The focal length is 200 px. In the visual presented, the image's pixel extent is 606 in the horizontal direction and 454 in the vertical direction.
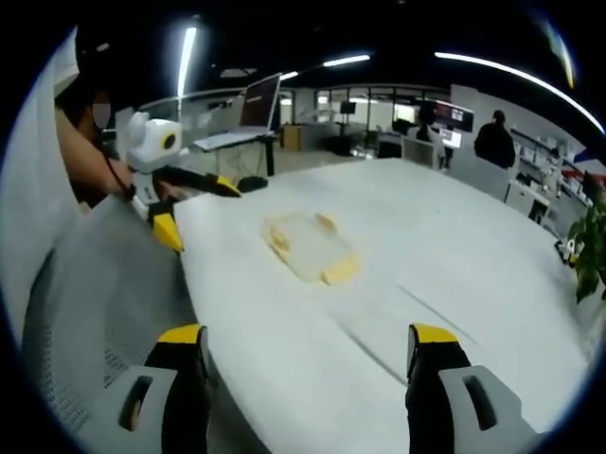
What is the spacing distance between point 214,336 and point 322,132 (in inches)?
211.60

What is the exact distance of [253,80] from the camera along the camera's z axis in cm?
440.9

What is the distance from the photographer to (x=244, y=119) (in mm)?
801

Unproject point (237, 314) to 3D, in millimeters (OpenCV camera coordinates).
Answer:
(-85, 101, 221)

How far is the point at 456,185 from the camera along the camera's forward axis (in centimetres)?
73.1

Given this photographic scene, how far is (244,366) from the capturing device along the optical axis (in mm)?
165

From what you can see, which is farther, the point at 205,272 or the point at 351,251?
the point at 351,251

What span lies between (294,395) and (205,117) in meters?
6.177

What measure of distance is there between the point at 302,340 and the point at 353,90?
243.99 inches

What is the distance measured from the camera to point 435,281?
261 millimetres

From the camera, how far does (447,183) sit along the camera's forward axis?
2.392 ft

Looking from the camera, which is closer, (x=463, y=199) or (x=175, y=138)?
(x=175, y=138)

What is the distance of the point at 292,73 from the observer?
14.554 ft

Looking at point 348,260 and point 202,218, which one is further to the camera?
point 202,218

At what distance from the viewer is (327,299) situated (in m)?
0.246

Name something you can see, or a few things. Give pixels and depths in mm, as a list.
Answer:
- container [309, 246]: 341 mm

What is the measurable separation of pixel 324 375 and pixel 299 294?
4.46 inches

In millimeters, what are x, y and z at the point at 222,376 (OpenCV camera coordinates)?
(-86, 146, 151)
